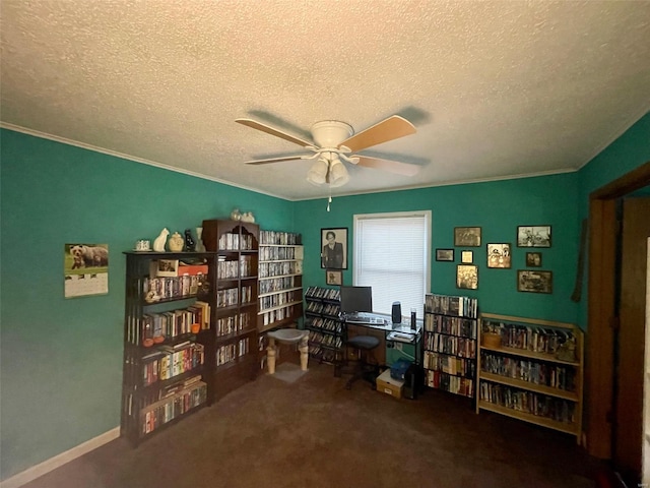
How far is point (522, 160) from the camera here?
7.91 ft

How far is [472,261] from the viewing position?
3127 millimetres

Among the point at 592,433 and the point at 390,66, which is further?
the point at 592,433

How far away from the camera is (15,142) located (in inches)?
72.2

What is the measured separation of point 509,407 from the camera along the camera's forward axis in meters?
2.67

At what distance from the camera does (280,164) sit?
2600 mm

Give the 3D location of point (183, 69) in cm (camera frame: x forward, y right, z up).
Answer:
(121, -65, 80)

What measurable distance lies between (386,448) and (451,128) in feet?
8.46

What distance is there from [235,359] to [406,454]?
6.87ft

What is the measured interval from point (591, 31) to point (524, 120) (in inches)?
29.9

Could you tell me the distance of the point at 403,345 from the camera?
350 cm

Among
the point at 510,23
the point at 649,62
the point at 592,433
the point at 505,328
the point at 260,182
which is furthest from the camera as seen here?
the point at 260,182

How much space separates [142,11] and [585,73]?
1.83 meters

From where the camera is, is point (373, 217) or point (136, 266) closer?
point (136, 266)

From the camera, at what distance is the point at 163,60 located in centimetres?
115

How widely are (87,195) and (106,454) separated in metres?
2.12

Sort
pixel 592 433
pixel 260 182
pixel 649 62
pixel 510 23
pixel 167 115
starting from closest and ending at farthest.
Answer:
pixel 510 23 < pixel 649 62 < pixel 167 115 < pixel 592 433 < pixel 260 182

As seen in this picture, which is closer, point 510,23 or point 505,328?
point 510,23

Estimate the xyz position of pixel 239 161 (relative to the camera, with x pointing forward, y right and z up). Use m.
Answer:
(2.55, -0.83, 0.80)

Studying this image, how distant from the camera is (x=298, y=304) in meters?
4.26

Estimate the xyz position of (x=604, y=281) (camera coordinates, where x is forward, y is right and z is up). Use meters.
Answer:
(2.16, 2.29, -0.30)

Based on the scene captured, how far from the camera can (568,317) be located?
2656mm

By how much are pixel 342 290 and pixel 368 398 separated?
128 cm
